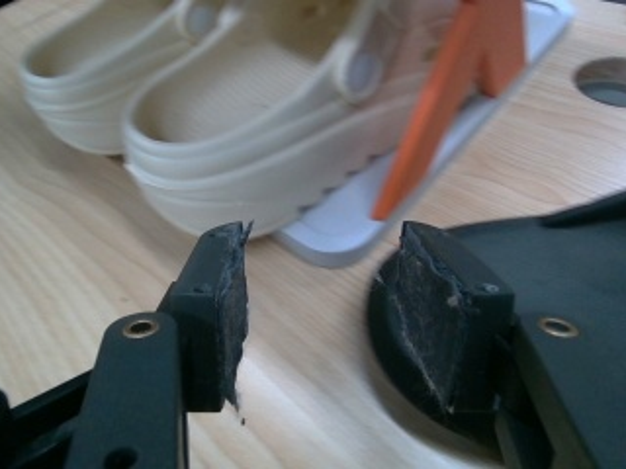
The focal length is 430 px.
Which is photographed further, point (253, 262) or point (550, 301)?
point (253, 262)

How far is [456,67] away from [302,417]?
0.150 meters

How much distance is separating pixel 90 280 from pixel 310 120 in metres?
0.137

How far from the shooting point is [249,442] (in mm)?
157

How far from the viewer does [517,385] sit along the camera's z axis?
0.236 ft

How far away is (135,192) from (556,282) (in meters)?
0.215

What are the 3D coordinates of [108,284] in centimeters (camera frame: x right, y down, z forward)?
(-10.3, 2.5, 20.8)

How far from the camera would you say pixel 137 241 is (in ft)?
0.730

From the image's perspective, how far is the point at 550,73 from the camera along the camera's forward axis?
267 millimetres

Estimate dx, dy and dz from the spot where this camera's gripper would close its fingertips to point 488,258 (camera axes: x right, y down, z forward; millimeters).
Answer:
(63, 3, 49)

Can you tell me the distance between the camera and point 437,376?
8.6 cm

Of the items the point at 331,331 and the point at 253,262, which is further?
the point at 253,262

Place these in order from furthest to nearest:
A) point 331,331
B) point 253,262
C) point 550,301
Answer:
point 253,262 → point 331,331 → point 550,301

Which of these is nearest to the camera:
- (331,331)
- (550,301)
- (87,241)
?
(550,301)

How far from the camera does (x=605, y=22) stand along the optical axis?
29.2 cm

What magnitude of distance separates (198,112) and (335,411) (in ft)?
0.491

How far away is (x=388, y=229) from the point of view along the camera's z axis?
204mm

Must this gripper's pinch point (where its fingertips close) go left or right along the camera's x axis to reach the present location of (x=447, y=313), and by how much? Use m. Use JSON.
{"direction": "right", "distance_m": 0.023}

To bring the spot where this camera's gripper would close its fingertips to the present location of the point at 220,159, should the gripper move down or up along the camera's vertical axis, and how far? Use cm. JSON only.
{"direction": "up", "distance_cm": 3.5}

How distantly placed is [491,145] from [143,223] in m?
0.194

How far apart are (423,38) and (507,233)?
3.75 inches

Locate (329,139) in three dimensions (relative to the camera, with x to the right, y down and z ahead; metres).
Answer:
(0.007, -0.041, 0.184)

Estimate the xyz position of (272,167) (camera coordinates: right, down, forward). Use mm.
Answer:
(-16, -27, 172)

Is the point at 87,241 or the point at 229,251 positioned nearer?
the point at 229,251

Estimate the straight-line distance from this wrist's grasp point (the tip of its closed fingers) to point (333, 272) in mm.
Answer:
86

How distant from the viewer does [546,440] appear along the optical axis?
67mm

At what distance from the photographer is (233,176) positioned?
0.167 m
